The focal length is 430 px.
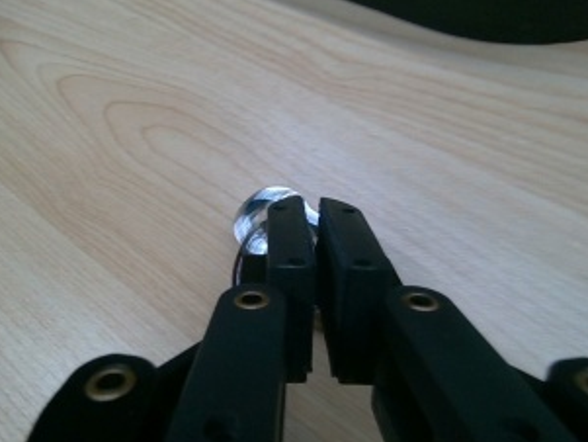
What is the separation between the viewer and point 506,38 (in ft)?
0.497

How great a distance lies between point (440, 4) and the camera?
0.493 feet

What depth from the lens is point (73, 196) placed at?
142 millimetres

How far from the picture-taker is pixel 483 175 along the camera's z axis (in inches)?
5.18

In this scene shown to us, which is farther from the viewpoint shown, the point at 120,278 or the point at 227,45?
the point at 227,45

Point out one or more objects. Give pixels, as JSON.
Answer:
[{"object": "keyring", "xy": [266, 214]}]

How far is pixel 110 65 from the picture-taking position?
170mm

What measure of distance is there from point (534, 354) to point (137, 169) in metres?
0.130

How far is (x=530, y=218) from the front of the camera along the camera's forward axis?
12.4 cm

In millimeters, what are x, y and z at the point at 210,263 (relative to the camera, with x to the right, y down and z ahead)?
(-25, 13, 127)

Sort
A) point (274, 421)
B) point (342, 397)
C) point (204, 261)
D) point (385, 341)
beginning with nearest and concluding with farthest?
point (274, 421)
point (385, 341)
point (342, 397)
point (204, 261)

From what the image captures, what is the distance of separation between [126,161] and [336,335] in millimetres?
105

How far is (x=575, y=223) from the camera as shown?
12.2cm

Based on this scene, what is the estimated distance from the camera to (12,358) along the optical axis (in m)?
0.119

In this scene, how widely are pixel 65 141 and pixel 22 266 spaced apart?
0.162ft

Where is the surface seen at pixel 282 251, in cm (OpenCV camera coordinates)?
(-0.2, 0.6, 8.0)

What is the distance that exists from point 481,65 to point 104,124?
5.43 inches

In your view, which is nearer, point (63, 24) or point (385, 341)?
point (385, 341)
